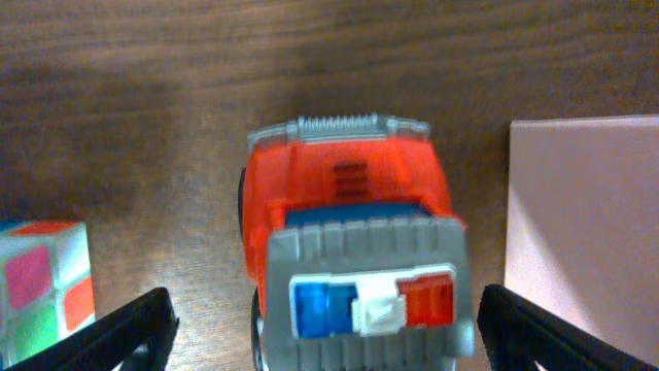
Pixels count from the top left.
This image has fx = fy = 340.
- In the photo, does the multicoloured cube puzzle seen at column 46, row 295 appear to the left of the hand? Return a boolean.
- true
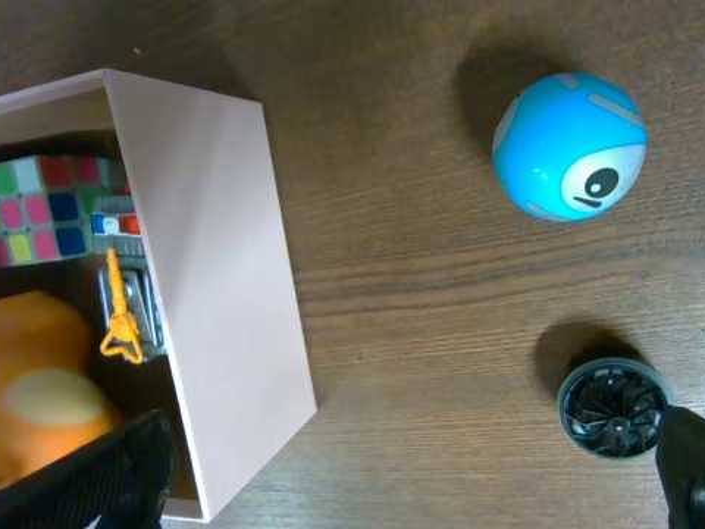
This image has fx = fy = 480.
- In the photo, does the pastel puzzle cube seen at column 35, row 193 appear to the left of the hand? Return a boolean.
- true
